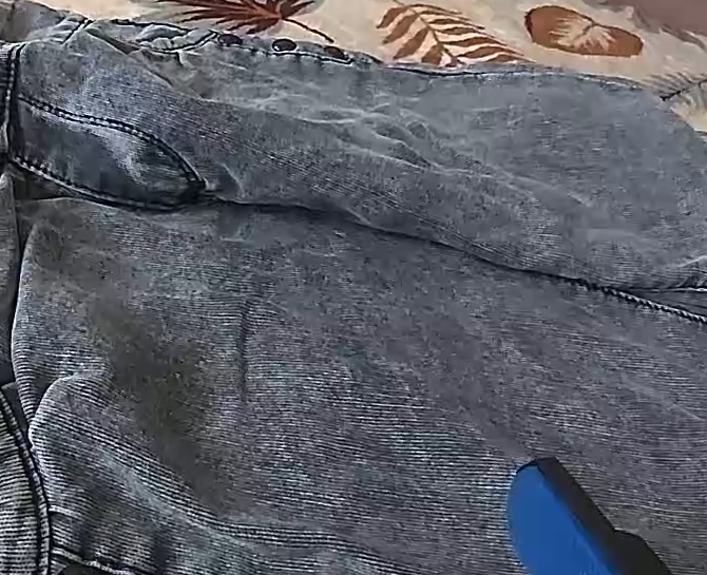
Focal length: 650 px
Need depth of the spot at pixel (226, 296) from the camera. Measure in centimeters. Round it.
24

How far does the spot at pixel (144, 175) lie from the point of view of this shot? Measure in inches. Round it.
10

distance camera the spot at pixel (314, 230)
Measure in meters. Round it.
0.27

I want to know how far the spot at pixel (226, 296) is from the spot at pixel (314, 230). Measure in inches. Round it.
2

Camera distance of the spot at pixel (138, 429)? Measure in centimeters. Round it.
18

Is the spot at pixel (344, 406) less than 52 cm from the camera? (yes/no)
Yes.

